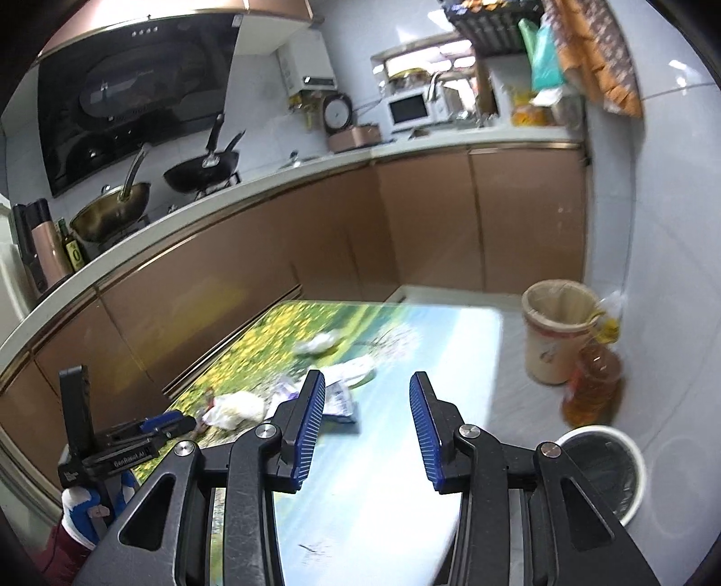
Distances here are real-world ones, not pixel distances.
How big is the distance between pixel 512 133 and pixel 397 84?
100.3 centimetres

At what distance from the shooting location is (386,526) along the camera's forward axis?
225mm

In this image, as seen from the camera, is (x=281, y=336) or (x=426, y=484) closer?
(x=426, y=484)

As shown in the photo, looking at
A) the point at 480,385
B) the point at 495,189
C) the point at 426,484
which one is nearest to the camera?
the point at 426,484

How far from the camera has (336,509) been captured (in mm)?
254

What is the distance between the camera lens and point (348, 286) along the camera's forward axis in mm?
1128

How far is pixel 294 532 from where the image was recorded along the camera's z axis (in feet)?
0.759

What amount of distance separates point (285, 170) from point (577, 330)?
997 mm

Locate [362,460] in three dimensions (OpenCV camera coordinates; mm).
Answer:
(-5, 188, 307)

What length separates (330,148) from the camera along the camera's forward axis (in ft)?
4.987

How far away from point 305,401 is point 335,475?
0.876ft

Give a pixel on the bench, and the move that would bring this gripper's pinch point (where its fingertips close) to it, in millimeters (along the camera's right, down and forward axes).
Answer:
[382,495], offset (17, 173, 130)

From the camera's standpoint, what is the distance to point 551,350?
27.33 inches

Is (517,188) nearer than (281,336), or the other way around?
(281,336)

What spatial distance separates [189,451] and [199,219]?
72.1 centimetres

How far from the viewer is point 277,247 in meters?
0.828

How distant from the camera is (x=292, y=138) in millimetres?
1380

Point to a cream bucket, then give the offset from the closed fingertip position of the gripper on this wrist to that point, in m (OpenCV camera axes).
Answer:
(559, 333), offset (0.541, 0.035, 0.514)

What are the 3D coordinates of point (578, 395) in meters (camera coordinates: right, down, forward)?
(0.585, 0.241, 0.575)

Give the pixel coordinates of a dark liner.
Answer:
(604, 469)
